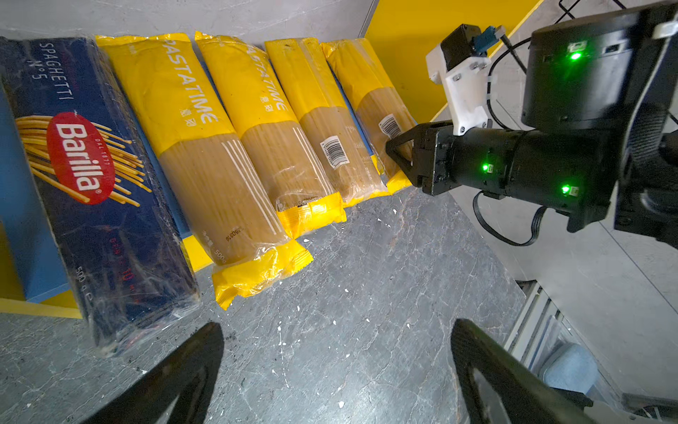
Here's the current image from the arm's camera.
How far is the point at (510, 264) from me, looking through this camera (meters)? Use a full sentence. The distance from the camera to the point at (510, 264) is 0.617 meters.
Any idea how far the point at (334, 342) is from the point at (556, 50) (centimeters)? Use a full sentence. In the real scene, the point at (334, 342) and the point at (556, 50) are separated by 38.8 centimeters, point to point.
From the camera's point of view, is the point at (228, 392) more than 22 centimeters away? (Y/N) Y
